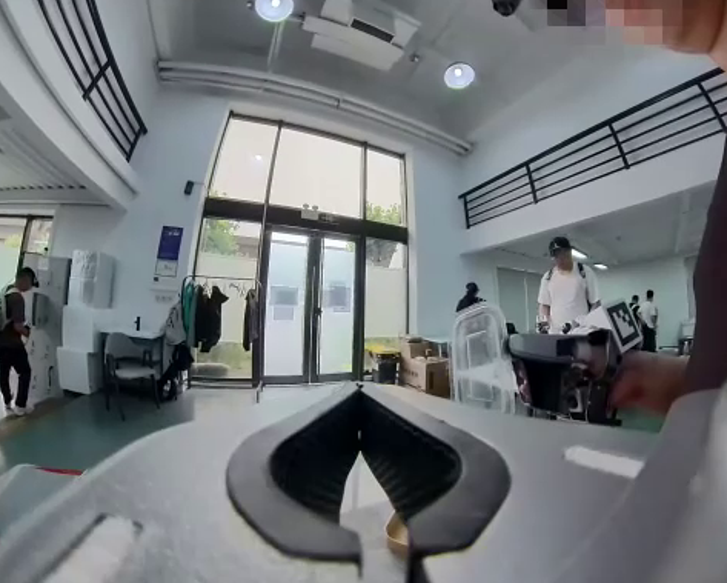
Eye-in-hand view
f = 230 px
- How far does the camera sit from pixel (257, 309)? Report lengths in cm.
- Its depth is about 284.5 cm.
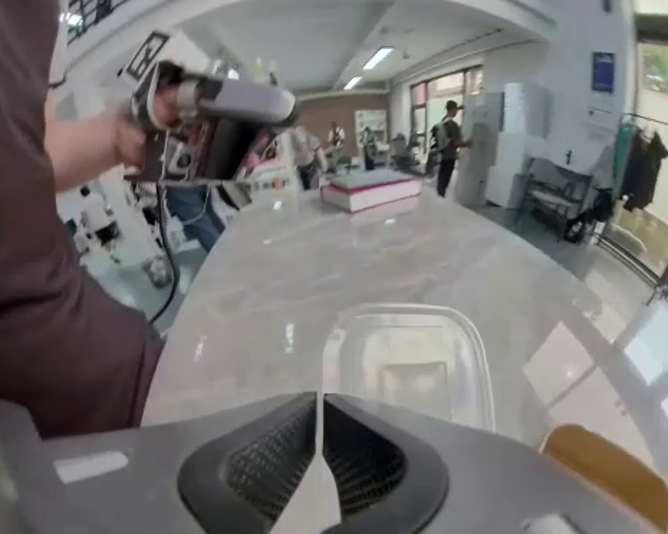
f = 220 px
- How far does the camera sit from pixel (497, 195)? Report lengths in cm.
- Its depth is about 257.9 cm.
